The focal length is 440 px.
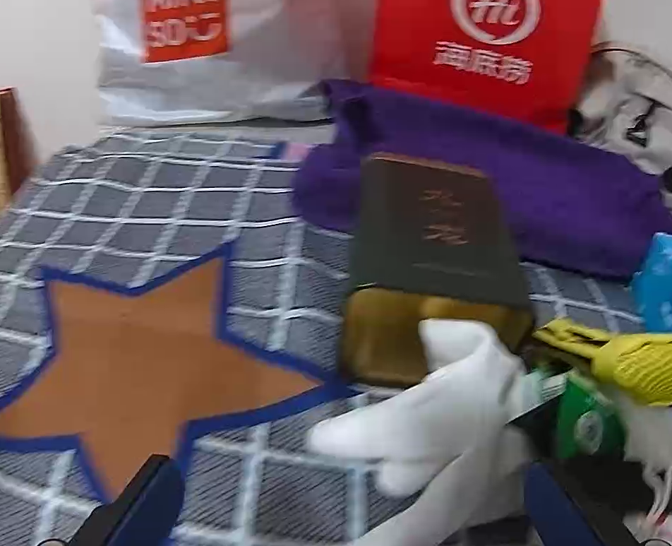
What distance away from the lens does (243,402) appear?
18.3cm

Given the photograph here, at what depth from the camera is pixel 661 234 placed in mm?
247

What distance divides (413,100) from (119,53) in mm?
295

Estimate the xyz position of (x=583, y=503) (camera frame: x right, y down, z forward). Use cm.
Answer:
(5.4, 4.8, 7.3)

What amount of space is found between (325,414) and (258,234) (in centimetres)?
13.3

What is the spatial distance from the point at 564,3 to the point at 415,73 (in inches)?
7.11

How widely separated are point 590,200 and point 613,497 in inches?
13.93

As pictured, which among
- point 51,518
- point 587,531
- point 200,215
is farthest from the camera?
point 200,215

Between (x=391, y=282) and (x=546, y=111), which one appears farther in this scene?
(x=546, y=111)

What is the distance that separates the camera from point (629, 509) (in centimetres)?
9.6

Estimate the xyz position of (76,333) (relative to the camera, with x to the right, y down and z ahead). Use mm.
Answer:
(-138, 27, 200)

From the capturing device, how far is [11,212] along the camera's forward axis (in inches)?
10.65

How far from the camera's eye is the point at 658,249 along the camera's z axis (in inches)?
9.71

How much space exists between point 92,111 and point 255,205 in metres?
0.46

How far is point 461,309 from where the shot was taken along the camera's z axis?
0.16m

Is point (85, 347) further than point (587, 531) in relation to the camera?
Yes

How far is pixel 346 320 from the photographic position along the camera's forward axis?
17.5 cm

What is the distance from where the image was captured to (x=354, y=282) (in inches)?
6.53

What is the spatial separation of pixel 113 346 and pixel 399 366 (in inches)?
5.59

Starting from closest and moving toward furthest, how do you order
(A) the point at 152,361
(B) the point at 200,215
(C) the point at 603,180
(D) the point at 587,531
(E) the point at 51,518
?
1. (D) the point at 587,531
2. (E) the point at 51,518
3. (A) the point at 152,361
4. (B) the point at 200,215
5. (C) the point at 603,180

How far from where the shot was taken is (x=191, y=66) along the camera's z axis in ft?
1.11

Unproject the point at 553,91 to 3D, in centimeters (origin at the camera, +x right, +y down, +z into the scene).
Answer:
(23.0, -20.6, 40.1)

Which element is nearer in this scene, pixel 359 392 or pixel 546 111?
pixel 359 392
